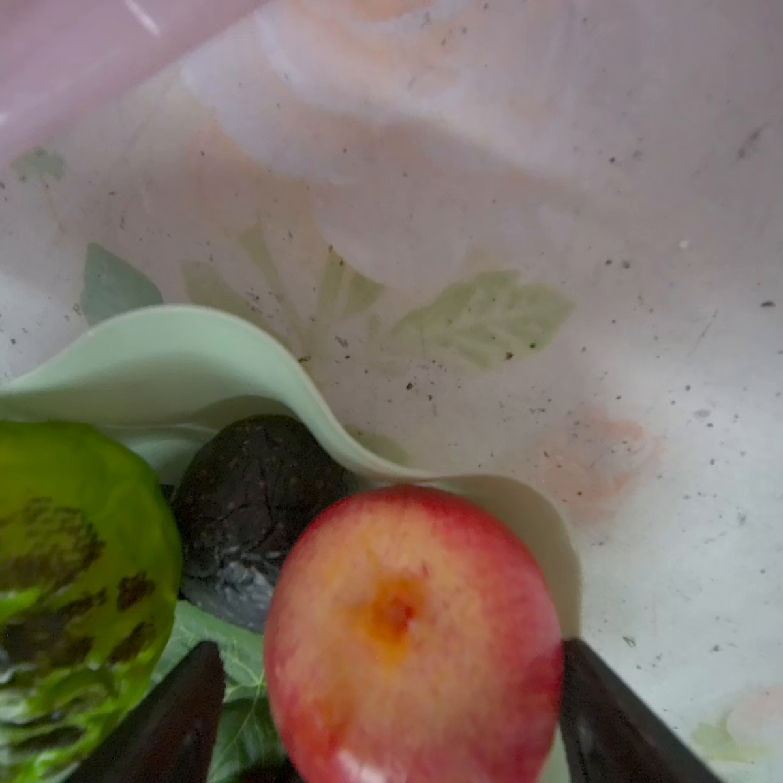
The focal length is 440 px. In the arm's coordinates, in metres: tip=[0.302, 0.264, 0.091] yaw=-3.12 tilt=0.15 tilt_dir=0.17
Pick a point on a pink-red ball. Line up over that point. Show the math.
Pink-red ball: pixel (412, 630)
Where the gripper would land: (413, 459)
Offset right in the picture ~ 0.007 m
Offset up in the picture ~ 0.025 m (as if seen from straight overhead; perspective puts the point's pixel below the landing spot)
Picture right, in the arm's axes = (cos(yaw), sin(yaw)) = (cos(-3.12), sin(-3.12)) = (-1.000, -0.022)
Picture up, in the arm's axes = (-sin(yaw), cos(yaw)) = (0.022, -1.000)
Move = offset right * picture right + offset up * picture up = 0.007 * (-1.000, -0.022) + 0.025 * (0.022, -1.000) = (-0.006, -0.025) m
Target = tip + move = (0.302, 0.264) + (-0.006, -0.025) = (0.296, 0.239) m
Distance to move = sqrt((-0.006)**2 + (-0.025)**2) = 0.026 m
Lined up to begin with (within 0.02 m)? 0.026 >= 0.02, so no
